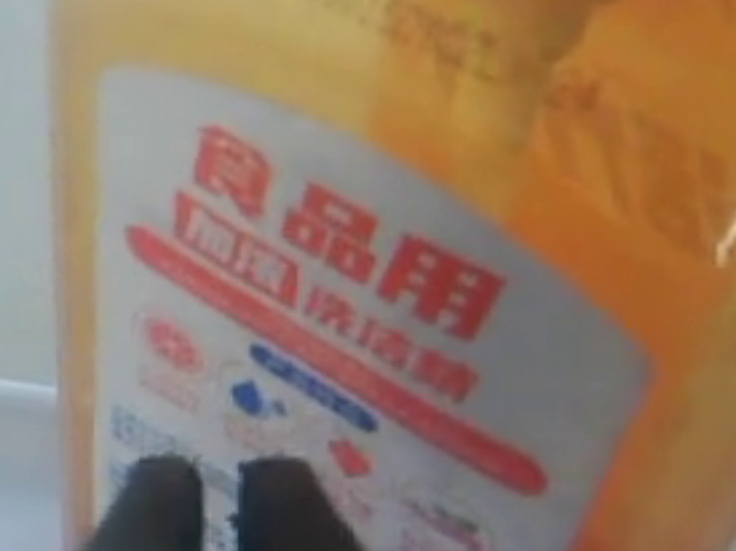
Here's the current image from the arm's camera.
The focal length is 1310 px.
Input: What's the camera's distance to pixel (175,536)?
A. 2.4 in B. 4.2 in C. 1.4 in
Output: B
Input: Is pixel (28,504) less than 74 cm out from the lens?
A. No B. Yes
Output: B
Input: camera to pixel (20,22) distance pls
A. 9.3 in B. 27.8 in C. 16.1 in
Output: C
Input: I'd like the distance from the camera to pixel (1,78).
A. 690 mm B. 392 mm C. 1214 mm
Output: B
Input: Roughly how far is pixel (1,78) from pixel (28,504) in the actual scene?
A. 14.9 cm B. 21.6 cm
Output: A
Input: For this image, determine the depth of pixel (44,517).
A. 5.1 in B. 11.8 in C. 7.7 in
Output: B
